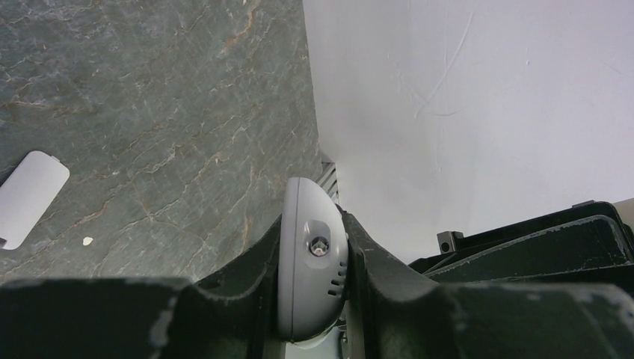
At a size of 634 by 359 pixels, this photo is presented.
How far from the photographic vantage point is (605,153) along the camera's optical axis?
55.3 centimetres

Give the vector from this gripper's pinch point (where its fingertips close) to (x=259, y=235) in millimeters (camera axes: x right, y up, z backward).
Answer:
(-88, -61, -319)

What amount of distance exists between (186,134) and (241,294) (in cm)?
30.0

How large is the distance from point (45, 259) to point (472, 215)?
0.700 meters

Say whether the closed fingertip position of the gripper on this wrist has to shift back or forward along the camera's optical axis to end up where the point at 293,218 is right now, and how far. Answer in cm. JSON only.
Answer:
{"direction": "back", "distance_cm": 6.3}

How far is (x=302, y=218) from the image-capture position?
87 millimetres

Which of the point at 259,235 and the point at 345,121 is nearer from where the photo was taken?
the point at 259,235

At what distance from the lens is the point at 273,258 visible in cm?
9.4

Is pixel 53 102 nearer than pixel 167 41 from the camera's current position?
Yes

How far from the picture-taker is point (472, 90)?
0.584 meters

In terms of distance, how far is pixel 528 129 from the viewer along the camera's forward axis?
0.578m

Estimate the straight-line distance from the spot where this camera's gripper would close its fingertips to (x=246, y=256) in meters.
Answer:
0.058

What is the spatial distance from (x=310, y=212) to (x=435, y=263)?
137mm

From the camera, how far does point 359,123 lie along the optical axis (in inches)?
27.08

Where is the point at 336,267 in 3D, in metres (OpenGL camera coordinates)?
(0.004, -0.023, -0.085)

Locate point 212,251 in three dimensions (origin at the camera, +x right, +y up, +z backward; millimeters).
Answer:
(-127, -84, -374)

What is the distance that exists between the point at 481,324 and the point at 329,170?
696 millimetres

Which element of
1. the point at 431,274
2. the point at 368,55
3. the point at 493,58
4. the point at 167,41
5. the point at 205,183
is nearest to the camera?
the point at 431,274

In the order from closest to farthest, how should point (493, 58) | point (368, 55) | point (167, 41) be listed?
point (167, 41) → point (493, 58) → point (368, 55)

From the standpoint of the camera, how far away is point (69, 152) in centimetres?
22.5

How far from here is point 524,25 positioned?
1.692ft

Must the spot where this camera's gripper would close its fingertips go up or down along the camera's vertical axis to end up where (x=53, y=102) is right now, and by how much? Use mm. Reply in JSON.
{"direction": "up", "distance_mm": 71}

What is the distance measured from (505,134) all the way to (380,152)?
0.240 m

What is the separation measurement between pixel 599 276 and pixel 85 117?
319 mm

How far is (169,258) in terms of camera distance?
31.4cm

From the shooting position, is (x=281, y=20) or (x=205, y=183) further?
(x=281, y=20)

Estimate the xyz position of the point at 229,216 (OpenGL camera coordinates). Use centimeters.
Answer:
(-11.4, -4.6, -40.0)
